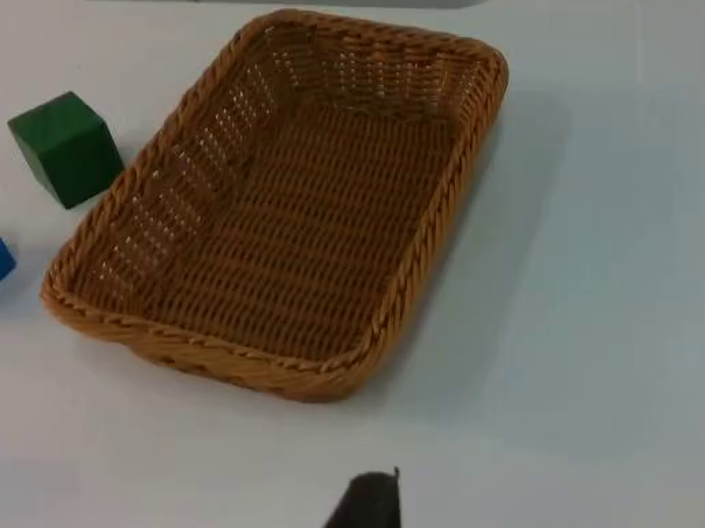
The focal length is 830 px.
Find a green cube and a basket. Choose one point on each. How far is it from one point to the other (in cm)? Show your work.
Green cube: at (64, 142), depth ~ 54.1 cm
Basket: at (260, 251), depth ~ 52.6 cm
Gap across the image ~ 14.6 cm
Depth gap = 54.1 - 52.6 = 1.5 cm
Distance = sqrt(gap across the image**2 + depth gap**2) = sqrt(14.6**2 + 1.5**2) = 14.7 cm
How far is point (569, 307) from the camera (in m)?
0.500
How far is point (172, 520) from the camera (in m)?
0.422
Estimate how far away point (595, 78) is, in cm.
64.6
